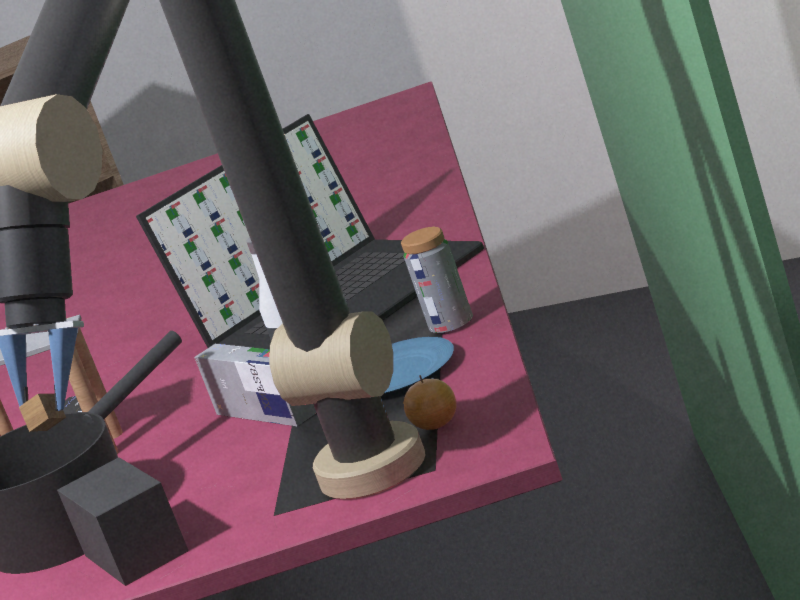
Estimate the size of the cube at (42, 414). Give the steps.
Physical size ≈ 3.4 cm
Edges: (33, 397), (50, 428)
Size in the image = sqrt((50 - 33)^2 + (428 - 397)^2) = 35 px
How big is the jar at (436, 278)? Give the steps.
Physical size ≈ 14.4 cm
Edges: (419, 229), (454, 331)
Size in the image = sqrt((454 - 419)^2 + (331 - 229)^2) = 108 px
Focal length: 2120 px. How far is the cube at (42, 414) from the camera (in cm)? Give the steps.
Distance from the camera = focal length * physical size / size in the image = 2120 * 3.4 / 35 = 205.9 cm
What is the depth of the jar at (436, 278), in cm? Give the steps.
Distance from the camera = focal length * physical size / size in the image = 2120 * 14.4 / 108 = 282.7 cm
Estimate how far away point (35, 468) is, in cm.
271.8
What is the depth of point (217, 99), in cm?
230.7
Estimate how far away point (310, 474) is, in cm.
256.3
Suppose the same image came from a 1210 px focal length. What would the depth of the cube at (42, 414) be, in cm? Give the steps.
Distance from the camera = focal length * physical size / size in the image = 1210 * 3.4 / 35 = 117.5 cm
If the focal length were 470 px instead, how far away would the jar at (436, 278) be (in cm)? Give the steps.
Distance from the camera = focal length * physical size / size in the image = 470 * 14.4 / 108 = 62.7 cm
